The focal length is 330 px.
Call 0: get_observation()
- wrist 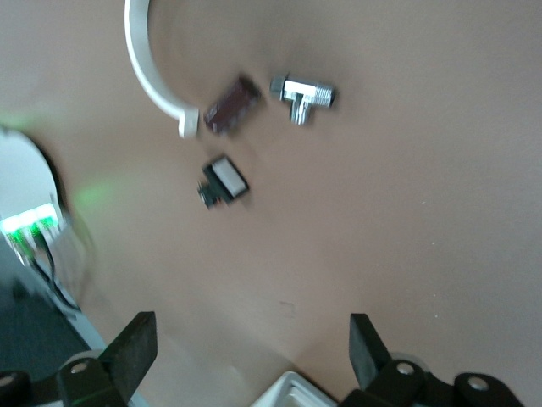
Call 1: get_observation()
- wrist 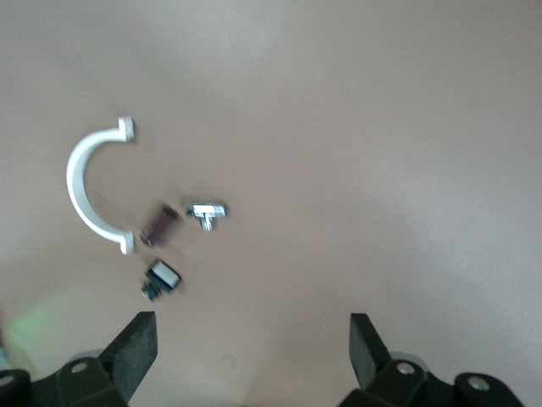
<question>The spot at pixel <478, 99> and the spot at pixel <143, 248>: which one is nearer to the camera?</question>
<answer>That's the spot at pixel <478, 99>.</answer>
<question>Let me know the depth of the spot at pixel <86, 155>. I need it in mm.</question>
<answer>I'd say 483 mm.</answer>
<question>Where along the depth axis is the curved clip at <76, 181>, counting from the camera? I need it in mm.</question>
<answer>It's 487 mm away.</answer>
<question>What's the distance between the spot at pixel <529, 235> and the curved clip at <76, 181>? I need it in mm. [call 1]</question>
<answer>Roughly 660 mm.</answer>
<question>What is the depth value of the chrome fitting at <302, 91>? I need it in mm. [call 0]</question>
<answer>Around 291 mm.</answer>
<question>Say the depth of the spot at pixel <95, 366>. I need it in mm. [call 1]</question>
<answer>The spot at pixel <95, 366> sits about 106 mm away.</answer>
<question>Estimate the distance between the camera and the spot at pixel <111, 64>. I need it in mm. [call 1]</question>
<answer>Close to 451 mm.</answer>
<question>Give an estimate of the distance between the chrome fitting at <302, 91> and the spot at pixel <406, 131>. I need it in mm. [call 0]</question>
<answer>Roughly 97 mm.</answer>
